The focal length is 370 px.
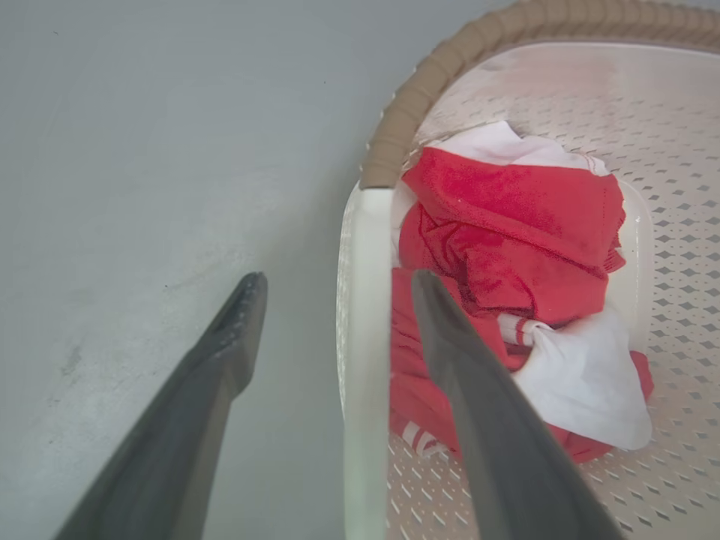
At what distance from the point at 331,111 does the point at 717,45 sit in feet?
0.700

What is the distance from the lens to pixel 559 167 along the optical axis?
9.22 inches

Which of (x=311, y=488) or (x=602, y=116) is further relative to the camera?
(x=311, y=488)

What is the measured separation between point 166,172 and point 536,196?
9.89 inches

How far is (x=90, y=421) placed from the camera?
264 mm

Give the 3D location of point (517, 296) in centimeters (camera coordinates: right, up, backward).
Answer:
(9.3, -1.6, -21.8)

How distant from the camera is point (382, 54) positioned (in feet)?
0.899

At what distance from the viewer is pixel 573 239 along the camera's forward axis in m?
0.229

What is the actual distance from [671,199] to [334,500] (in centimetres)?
35.5

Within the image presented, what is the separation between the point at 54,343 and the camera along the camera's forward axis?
0.255 metres

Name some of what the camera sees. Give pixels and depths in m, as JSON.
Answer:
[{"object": "red garment", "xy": [508, 224], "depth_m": 0.224}]

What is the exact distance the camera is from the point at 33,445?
259 millimetres

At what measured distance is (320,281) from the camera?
28.2cm

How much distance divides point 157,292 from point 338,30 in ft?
0.776

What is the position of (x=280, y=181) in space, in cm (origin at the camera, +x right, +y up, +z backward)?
(-6.0, 6.6, -27.2)

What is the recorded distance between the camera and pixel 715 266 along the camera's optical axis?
0.265m
